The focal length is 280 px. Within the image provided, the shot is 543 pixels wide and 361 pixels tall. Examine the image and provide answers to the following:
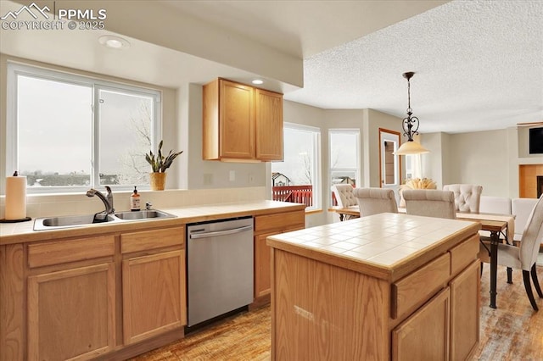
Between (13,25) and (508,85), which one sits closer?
(13,25)

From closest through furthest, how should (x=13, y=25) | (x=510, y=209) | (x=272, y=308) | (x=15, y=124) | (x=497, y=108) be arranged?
(x=272, y=308) → (x=13, y=25) → (x=15, y=124) → (x=510, y=209) → (x=497, y=108)

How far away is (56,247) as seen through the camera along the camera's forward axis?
5.38ft

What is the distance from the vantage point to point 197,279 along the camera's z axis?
221 cm

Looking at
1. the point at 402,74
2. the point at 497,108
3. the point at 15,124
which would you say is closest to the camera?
the point at 15,124

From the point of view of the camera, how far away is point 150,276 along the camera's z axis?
1.98 m

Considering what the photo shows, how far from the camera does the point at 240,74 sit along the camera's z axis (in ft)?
8.73

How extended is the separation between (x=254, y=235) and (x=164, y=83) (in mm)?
1793

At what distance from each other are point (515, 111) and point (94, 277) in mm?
7336

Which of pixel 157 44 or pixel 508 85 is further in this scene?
pixel 508 85

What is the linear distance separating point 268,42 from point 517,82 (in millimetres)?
3569

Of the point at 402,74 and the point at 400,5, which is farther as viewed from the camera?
the point at 402,74

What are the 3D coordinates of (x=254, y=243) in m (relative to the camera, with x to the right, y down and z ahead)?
(-0.15, 0.58, 2.58)

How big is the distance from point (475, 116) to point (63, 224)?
7360 mm

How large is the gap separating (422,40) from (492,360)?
2607mm

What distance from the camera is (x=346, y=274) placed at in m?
1.09

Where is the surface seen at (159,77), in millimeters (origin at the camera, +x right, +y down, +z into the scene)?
(-1076, -987, 2719)

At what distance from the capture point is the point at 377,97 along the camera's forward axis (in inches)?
179

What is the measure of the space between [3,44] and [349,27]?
257 centimetres

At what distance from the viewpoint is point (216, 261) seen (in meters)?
2.31

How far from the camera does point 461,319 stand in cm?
152

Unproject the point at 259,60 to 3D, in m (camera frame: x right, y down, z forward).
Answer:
(-0.11, -1.12, 2.65)

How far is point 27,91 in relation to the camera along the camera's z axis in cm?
231
